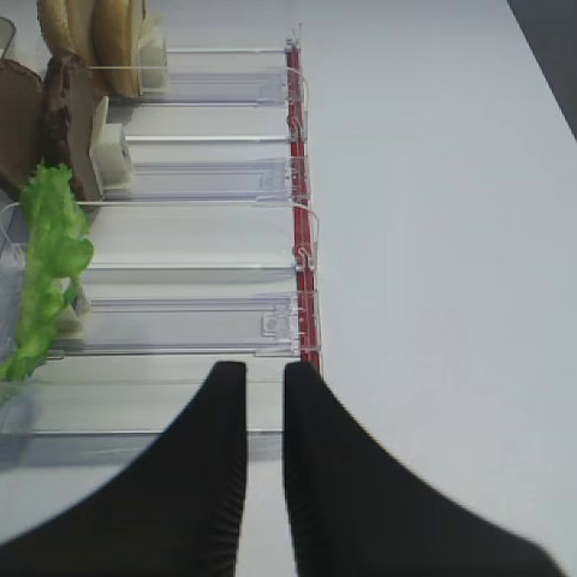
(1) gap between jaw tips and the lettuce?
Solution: Roughly 0.157m
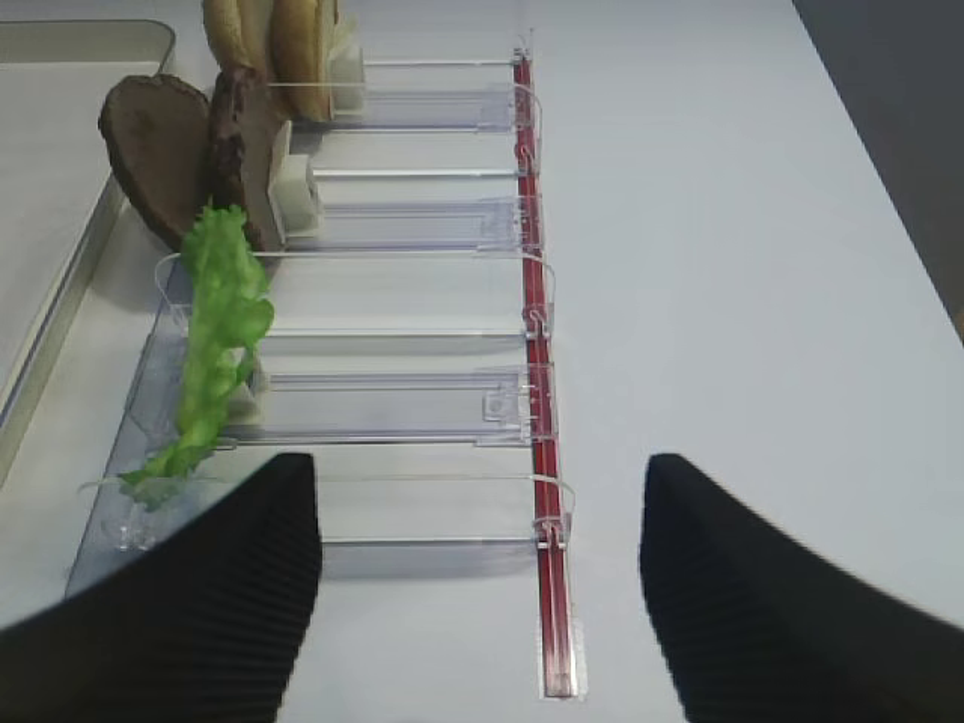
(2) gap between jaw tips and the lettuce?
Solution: Roughly 0.154m
